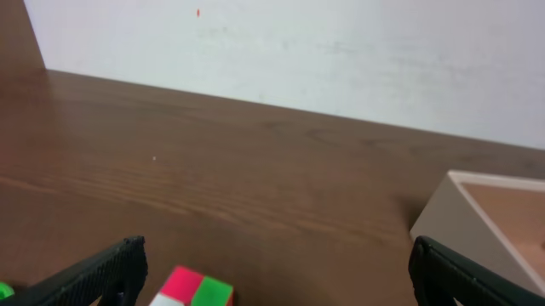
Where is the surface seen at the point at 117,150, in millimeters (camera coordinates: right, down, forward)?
(-234, -5, 409)

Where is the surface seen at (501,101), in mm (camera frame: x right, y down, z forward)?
(466, -107, 562)

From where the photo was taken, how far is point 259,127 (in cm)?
52.3

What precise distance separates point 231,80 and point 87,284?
1.829 ft

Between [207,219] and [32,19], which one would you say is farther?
[32,19]

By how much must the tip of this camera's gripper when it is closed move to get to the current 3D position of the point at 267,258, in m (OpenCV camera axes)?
(-0.007, 0.078, 0.198)

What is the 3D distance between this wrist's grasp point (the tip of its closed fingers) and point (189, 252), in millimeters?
221

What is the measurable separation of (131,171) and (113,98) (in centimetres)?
24.8

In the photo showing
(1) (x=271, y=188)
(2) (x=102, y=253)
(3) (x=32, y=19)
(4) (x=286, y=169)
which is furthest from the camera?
(3) (x=32, y=19)

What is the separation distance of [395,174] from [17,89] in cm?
70.7

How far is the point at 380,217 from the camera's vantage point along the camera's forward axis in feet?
1.221

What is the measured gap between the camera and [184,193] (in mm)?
355

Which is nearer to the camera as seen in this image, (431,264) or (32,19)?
(431,264)

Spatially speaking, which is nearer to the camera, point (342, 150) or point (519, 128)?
point (342, 150)

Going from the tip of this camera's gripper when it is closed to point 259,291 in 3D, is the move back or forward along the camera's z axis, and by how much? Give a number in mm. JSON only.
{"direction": "forward", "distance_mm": 167}

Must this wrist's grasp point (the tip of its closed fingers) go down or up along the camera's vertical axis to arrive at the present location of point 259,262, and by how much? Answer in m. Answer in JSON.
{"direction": "down", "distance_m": 0.080}

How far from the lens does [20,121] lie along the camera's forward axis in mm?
435

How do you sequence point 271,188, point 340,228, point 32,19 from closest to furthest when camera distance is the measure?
point 340,228
point 271,188
point 32,19

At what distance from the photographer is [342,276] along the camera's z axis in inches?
11.37

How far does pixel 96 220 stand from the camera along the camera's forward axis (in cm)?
30.1

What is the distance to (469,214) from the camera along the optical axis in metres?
0.256

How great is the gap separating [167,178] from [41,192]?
5.49 inches

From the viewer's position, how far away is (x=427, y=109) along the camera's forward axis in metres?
0.585

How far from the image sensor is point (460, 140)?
1.989 feet

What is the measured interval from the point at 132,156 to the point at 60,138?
119 mm

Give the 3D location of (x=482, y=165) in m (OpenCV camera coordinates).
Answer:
(0.398, 0.023, 0.527)

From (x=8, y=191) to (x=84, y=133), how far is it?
137 mm
